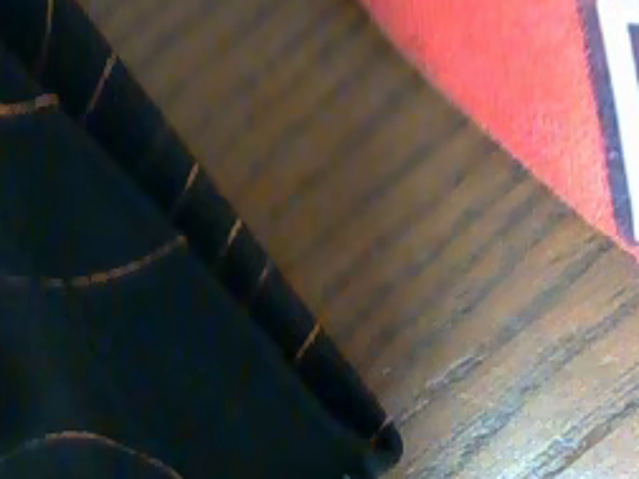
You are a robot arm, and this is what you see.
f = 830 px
Tell me the distance from the camera to point x=508, y=320.
4.4 inches
What's the camera's distance to point x=308, y=97?
4.2 inches
How far is point x=69, y=447 from where the picture was taken?
4.2 inches
